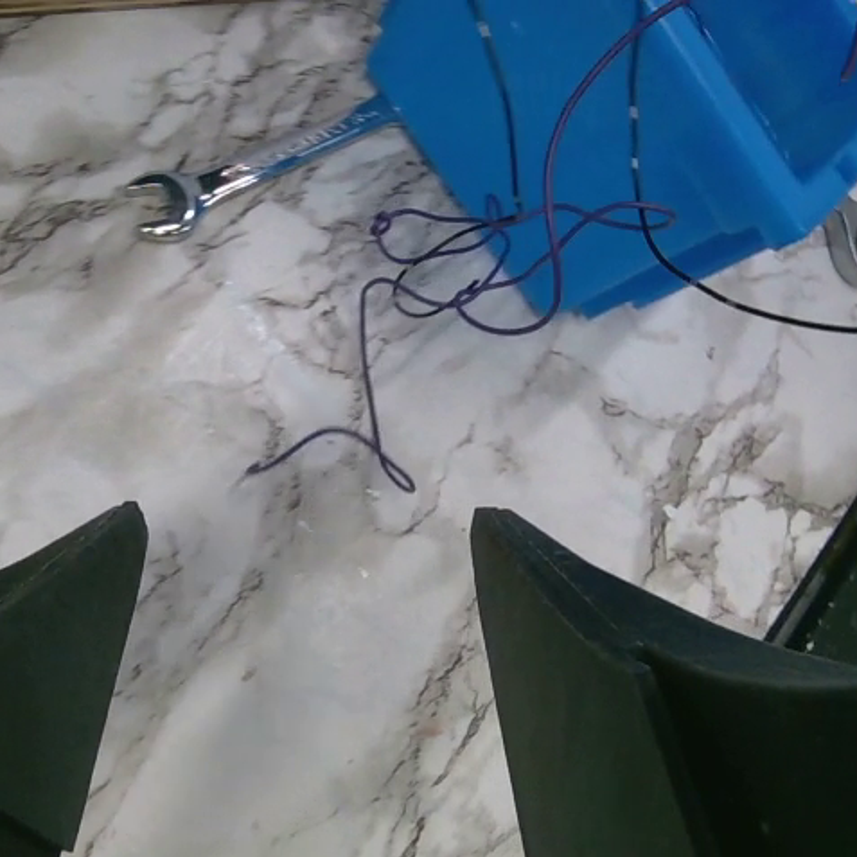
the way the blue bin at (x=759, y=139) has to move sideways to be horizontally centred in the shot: left.
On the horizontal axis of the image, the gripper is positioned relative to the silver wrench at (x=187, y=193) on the right.
